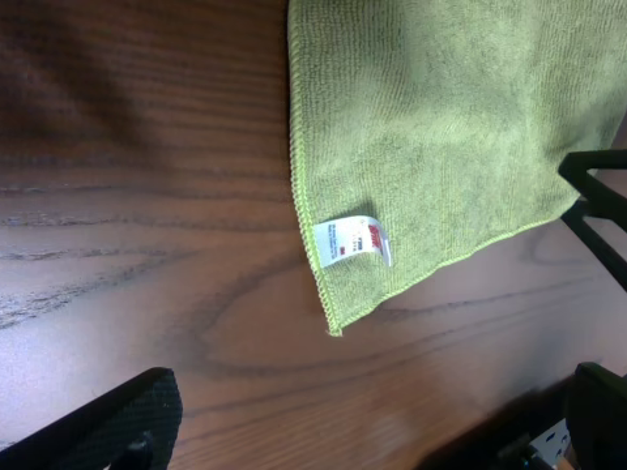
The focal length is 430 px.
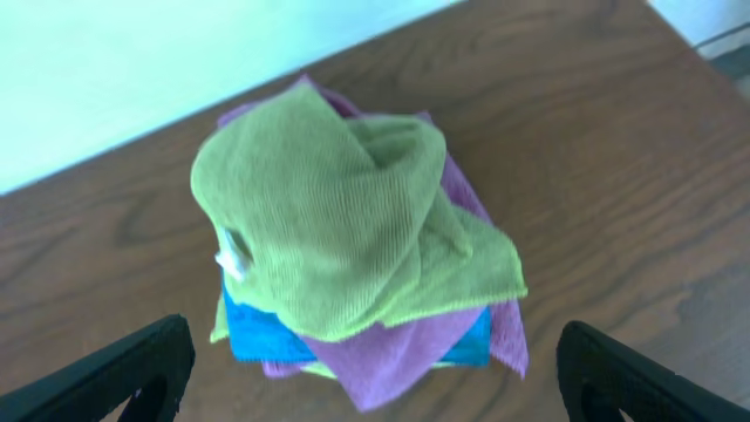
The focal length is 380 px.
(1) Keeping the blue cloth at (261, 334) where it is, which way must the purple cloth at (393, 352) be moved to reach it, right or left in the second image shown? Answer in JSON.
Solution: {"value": "left"}
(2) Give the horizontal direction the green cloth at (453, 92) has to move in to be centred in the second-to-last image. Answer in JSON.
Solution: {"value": "left"}
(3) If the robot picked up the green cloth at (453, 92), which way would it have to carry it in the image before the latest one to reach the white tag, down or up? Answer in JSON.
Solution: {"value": "down"}
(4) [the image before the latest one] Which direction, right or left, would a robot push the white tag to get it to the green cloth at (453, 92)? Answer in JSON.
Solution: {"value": "right"}
